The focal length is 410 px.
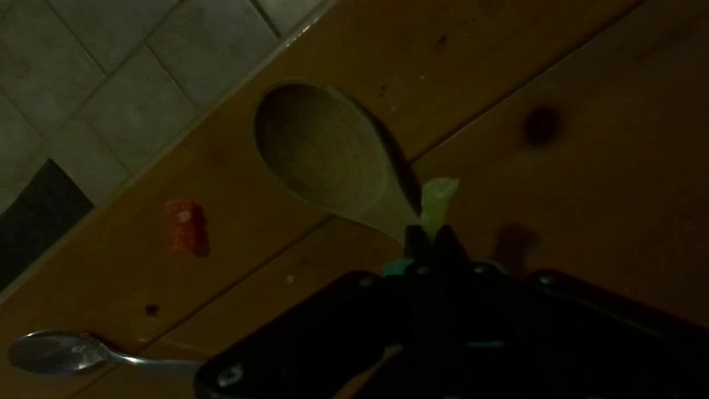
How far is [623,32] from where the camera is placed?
17.1 centimetres

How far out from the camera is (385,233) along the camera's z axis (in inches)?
7.93

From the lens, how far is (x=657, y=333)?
3.83 inches

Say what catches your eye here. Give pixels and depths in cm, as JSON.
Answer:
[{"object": "brown wooden counter", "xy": [609, 199], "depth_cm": 19.2}, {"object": "silvery metal spoon", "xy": [58, 353], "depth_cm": 27.1}, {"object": "tan wooden spoon", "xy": [324, 150], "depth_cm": 20.3}]

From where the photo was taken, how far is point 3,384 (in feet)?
0.990

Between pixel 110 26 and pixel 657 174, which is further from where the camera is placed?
pixel 110 26

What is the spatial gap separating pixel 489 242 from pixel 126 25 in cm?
124.2

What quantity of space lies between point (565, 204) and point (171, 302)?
23.3cm

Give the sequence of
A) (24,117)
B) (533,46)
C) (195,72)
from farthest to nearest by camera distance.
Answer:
(24,117), (195,72), (533,46)

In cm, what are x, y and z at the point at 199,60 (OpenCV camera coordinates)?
(-42.9, -38.4, 110.0)

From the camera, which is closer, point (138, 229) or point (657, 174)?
point (657, 174)

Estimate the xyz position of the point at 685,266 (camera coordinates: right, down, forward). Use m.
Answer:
(0.157, 0.031, 0.195)

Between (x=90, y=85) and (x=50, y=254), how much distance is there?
1.141 m

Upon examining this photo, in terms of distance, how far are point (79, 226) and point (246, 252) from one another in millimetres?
112

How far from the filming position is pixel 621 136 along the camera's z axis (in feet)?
0.600

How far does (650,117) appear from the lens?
17.9 cm

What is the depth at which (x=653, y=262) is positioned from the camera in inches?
7.75

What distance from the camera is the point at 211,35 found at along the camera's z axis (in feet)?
3.524
